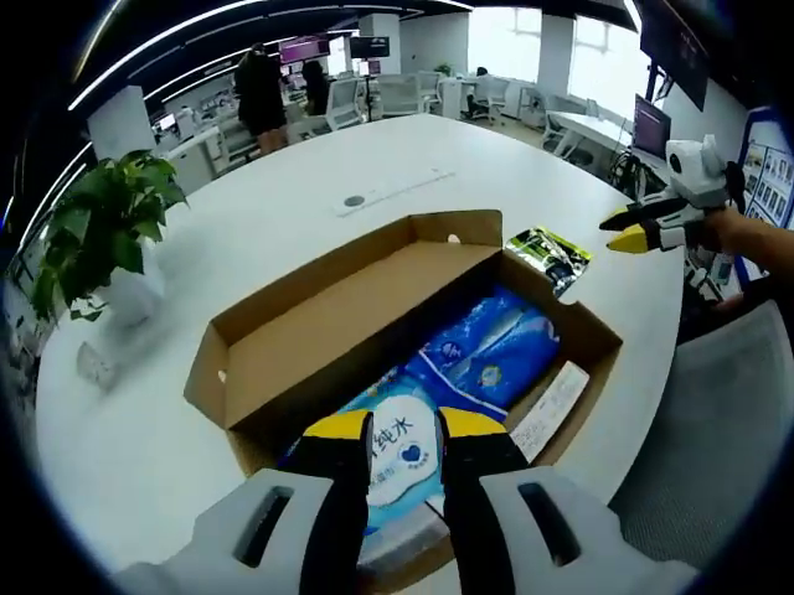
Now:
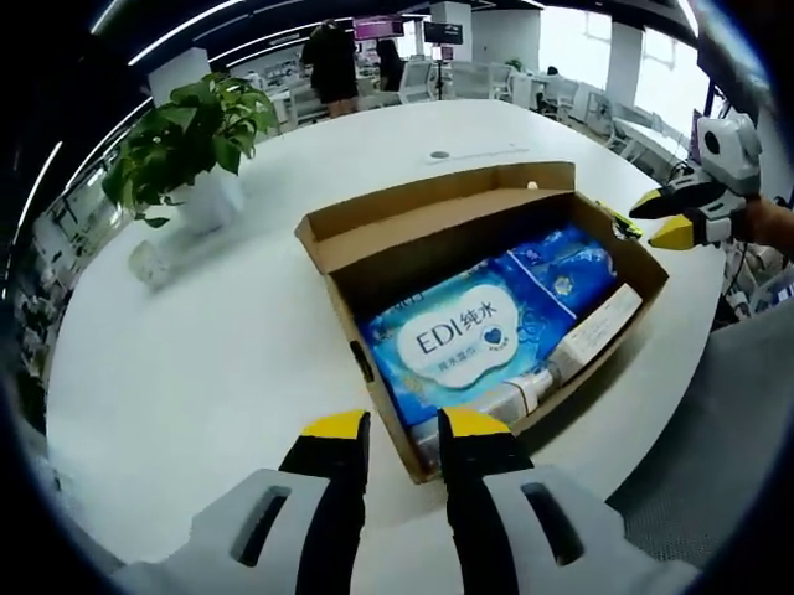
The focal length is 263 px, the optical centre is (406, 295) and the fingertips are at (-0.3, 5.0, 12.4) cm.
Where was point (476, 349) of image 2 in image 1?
[395, 469]
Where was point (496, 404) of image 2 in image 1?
[418, 531]
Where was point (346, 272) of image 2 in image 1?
[248, 419]
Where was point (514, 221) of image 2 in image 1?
[430, 307]
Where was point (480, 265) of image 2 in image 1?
[390, 375]
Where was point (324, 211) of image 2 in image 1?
[226, 314]
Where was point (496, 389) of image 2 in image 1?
[417, 514]
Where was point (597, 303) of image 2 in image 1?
[536, 381]
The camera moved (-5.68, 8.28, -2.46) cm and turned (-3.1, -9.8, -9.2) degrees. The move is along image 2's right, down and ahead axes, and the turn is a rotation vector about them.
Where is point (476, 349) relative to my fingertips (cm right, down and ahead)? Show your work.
Same point in image 1: (395, 469)
Lens distortion: too large to triangulate
Depth ≈ 20.7 cm
Right of the camera ≈ 5.7 cm
Down from the camera ≈ 4.4 cm
From the fingertips = (right, down, depth) - fingertips = (5.7, 4.4, 20.7) - (-0.3, 5.0, 12.4) = (6.0, -0.6, 8.3) cm
Would the fingertips close on that exact spot? no
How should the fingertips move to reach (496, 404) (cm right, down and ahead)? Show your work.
Same point in image 1: (418, 531)
Lens distortion: too large to triangulate
Depth ≈ 15.6 cm
Right of the camera ≈ 6.0 cm
Down from the camera ≈ 7.2 cm
From the fingertips = (right, down, depth) - fingertips = (6.0, 7.2, 15.6) - (-0.3, 5.0, 12.4) = (6.3, 2.2, 3.2) cm
Would the fingertips close on that exact spot? no
